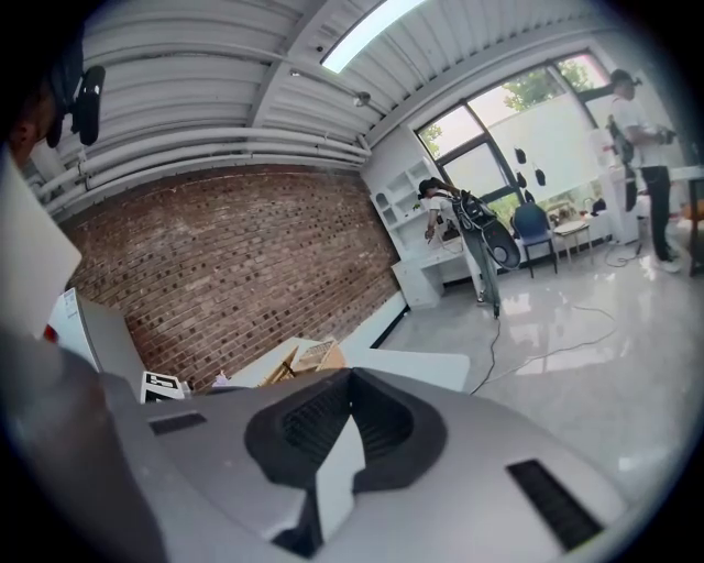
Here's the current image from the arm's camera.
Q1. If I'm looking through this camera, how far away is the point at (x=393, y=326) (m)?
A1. 2.164m.

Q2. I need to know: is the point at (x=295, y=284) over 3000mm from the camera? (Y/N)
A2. N.

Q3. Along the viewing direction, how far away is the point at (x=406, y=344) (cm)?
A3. 168.1cm.

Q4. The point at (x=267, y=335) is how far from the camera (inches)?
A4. 48.4in.

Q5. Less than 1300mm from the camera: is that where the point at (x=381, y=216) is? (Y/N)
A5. N.

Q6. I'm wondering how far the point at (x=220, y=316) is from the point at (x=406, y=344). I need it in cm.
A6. 173.2cm.

